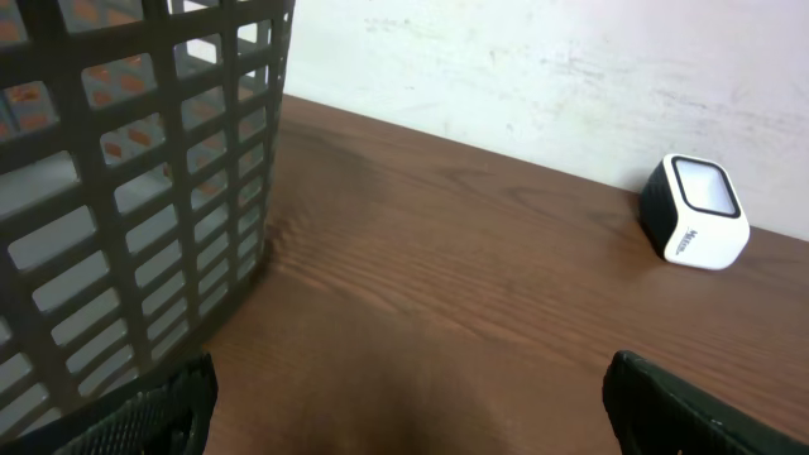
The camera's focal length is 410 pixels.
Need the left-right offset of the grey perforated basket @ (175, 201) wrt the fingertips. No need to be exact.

11 cm to the left

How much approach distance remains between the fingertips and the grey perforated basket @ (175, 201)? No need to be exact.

Approximately 10 cm

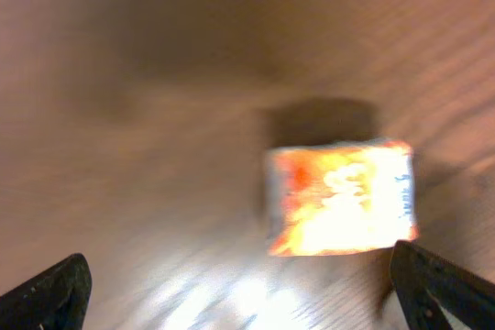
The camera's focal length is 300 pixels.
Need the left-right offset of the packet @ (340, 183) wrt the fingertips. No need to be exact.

5 cm to the right

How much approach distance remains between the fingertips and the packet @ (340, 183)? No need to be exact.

Approximately 5 cm

